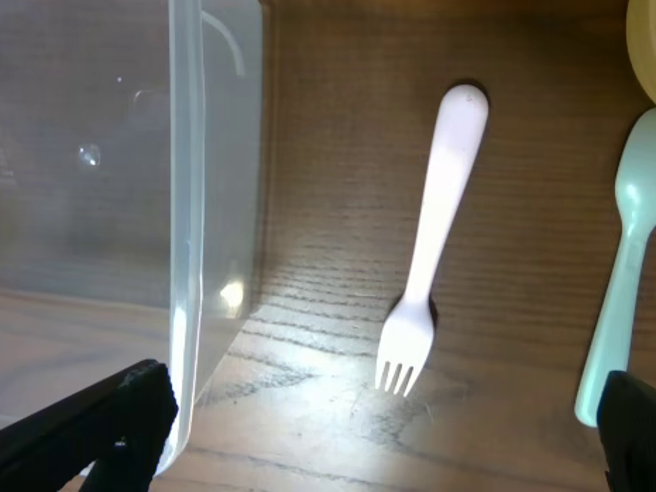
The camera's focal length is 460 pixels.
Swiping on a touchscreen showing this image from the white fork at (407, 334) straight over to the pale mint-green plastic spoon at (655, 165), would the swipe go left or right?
right
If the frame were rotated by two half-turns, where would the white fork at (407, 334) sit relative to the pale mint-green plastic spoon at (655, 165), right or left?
left
